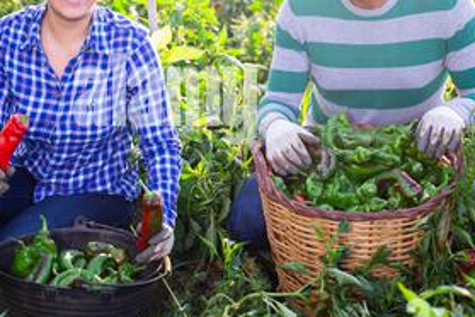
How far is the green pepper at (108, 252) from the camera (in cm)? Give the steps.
Edges: (85, 246), (127, 257)
Physical size ≈ 11.0 cm
Size in pixels = √((127 - 85)² + (257 - 246)²) = 43 px
Focal length ≈ 940 px
Depth = focal length × physical size / size in pixels = 940 × 11.0 / 43 = 240.5 cm
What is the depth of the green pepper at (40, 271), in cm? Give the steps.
Edges: (49, 255), (37, 283)
Physical size ≈ 7.5 cm
Size in pixels = √((49 - 37)² + (283 - 255)²) = 30 px
Depth = focal length × physical size / size in pixels = 940 × 7.5 / 30 = 235.0 cm
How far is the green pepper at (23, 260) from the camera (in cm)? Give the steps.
Edges: (29, 246), (21, 277)
Physical size ≈ 8.0 cm
Size in pixels = √((29 - 21)² + (277 - 246)²) = 32 px
Depth = focal length × physical size / size in pixels = 940 × 8.0 / 32 = 235.0 cm
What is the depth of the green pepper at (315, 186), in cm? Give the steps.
Edges: (313, 173), (313, 203)
Physical size ≈ 7.7 cm
Size in pixels = 203 - 173 = 30 px
Depth = focal length × physical size / size in pixels = 940 × 7.7 / 30 = 241.3 cm
